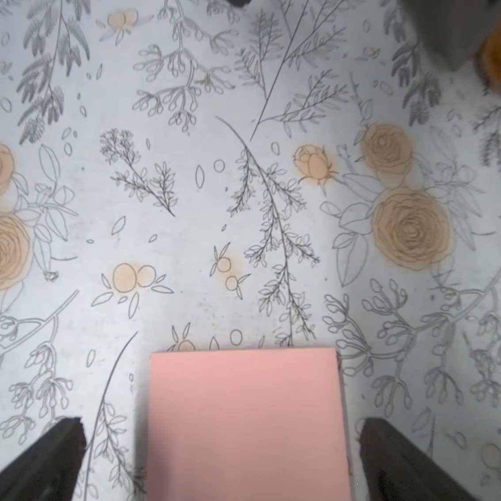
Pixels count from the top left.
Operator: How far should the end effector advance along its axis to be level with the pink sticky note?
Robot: About 1.5 cm along the axis.
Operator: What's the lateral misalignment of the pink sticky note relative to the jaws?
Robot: Should be 0.8 cm right.
